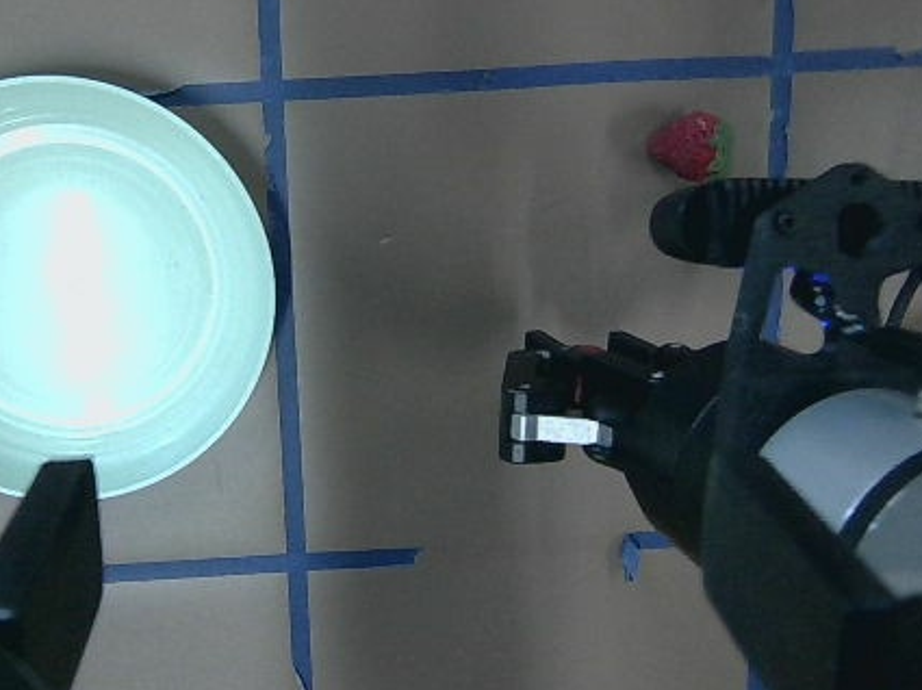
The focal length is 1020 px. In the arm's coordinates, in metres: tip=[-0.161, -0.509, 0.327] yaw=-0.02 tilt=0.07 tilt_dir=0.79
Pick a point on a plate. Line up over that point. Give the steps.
Plate: at (57, 287)
Where the gripper would land: (336, 212)
Offset right in the image ≈ -0.131 m
Offset up in the image ≈ -0.033 m
Image right, in the arm's axes = (cos(yaw), sin(yaw)) = (cos(-0.02), sin(-0.02)) = (1.000, -0.020)
Image up, in the arm's axes = (-sin(yaw), cos(yaw)) = (0.020, 1.000)
Move = offset right · image right + offset up · image up = -0.131 · (1.000, -0.020) + (-0.033) · (0.020, 1.000) = (-0.132, -0.030) m
New position = tip + move = (-0.161, -0.509) + (-0.132, -0.030) = (-0.293, -0.539) m
Length of the move = √((-0.132)² + (-0.030)²) = 0.135 m
Lined up before moving (within 0.02 m)? 0.135 ≥ 0.02, so no
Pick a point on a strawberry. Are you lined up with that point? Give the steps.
Strawberry: at (693, 144)
Where the gripper would land: (336, 212)
Offset right in the image ≈ 0.158 m
Offset up in the image ≈ 0.032 m
Image right, in the arm's axes = (cos(yaw), sin(yaw)) = (cos(-0.02), sin(-0.02)) = (1.000, -0.020)
Image up, in the arm's axes = (-sin(yaw), cos(yaw)) = (0.020, 1.000)
Move = offset right · image right + offset up · image up = 0.158 · (1.000, -0.020) + 0.032 · (0.020, 1.000) = (0.159, 0.029) m
New position = tip + move = (-0.161, -0.509) + (0.159, 0.029) = (-0.002, -0.480) m
Length of the move = √(0.159² + 0.029²) = 0.162 m
Lined up (within 0.02 m)? 0.162 ≥ 0.02, so no
